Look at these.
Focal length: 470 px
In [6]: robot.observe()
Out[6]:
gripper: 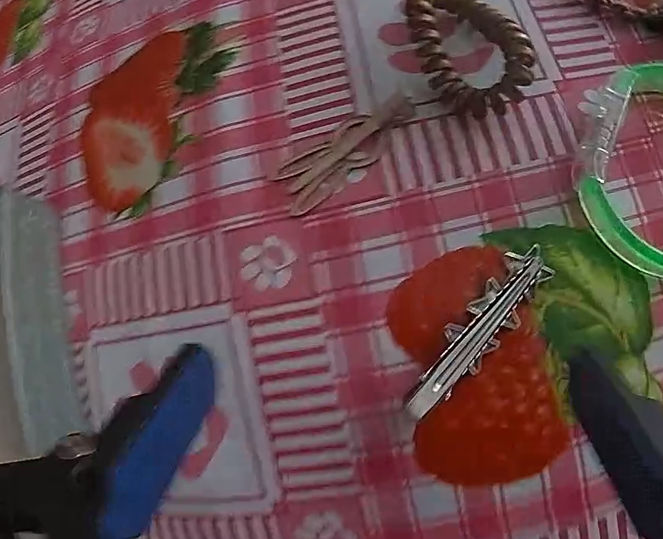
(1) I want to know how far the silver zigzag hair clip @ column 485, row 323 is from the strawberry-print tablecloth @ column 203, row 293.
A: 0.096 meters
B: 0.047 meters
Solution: A
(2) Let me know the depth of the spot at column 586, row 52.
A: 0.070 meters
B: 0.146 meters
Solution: B
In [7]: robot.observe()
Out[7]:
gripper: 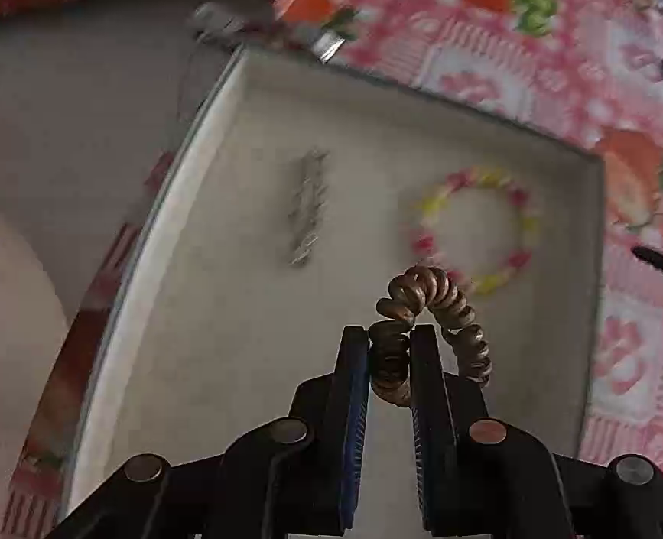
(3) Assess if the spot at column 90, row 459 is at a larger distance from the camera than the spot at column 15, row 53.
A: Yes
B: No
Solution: B
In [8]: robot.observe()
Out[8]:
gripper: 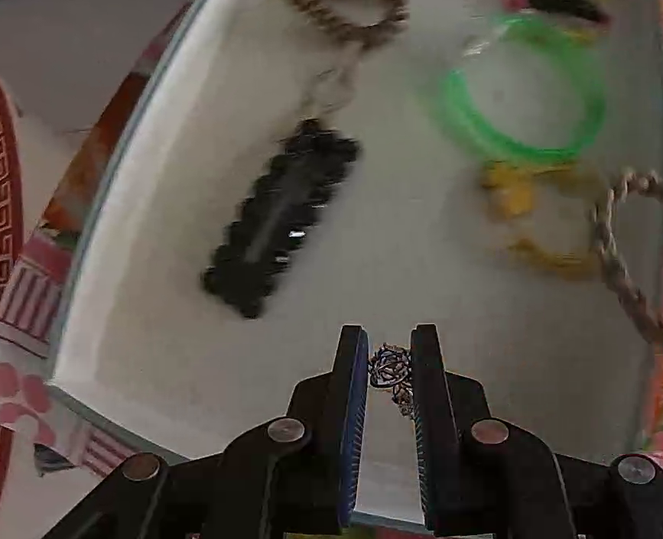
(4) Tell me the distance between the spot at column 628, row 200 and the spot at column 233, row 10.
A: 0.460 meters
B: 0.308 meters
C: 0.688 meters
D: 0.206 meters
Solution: D
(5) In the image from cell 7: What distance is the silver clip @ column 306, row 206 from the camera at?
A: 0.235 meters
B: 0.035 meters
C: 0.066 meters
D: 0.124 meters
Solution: A
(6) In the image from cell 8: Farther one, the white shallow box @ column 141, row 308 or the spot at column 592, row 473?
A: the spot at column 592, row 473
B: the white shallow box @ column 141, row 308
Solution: B
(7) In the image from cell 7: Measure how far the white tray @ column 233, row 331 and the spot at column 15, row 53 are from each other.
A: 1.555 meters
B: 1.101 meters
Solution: B
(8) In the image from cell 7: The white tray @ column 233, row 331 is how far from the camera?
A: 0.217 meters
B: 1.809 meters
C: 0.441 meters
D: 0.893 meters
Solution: A
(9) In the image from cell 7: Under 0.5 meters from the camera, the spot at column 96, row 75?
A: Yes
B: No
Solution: B
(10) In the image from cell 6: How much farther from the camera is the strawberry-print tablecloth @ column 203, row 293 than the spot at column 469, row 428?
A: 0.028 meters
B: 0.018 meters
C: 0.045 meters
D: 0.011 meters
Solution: A
